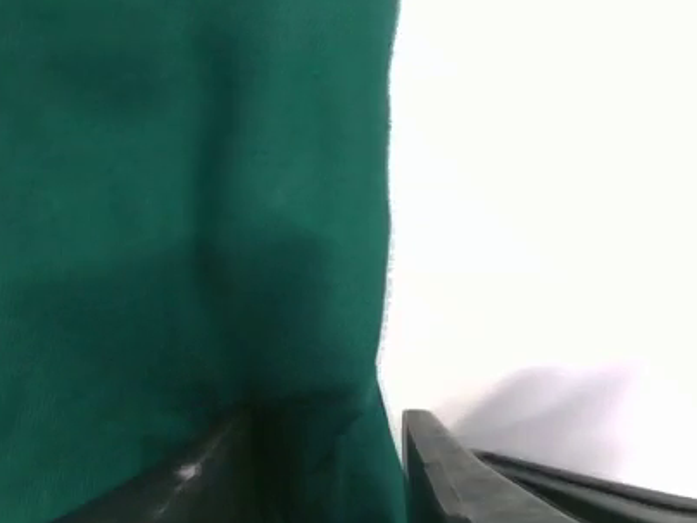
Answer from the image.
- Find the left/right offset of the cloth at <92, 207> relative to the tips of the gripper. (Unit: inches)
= left: 1.8
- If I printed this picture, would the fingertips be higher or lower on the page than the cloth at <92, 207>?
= lower
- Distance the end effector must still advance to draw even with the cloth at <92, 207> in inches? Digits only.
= 1.0
